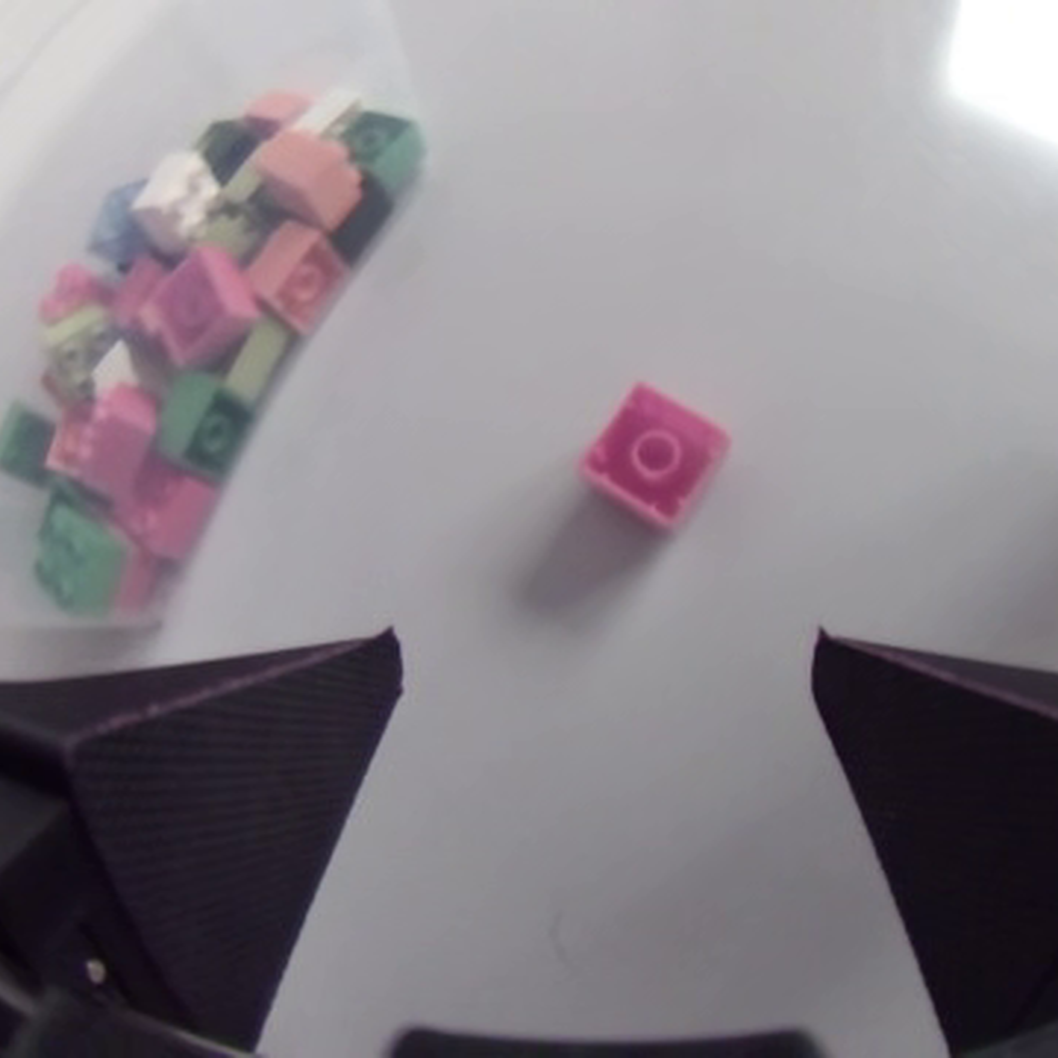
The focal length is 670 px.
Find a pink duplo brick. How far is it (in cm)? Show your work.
Location: (653, 456)
Opposite edges: (609, 425), (704, 489)
Size in pixels = sqrt((704 - 609)**2 + (489 - 425)**2) = 115 px
True size ~ 3.2 cm
Depth = focal length * true size / size in pixels = 670 * 3.2 / 115 = 18.6 cm
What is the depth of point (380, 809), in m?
0.186
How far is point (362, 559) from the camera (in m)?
0.211
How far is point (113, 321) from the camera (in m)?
0.211
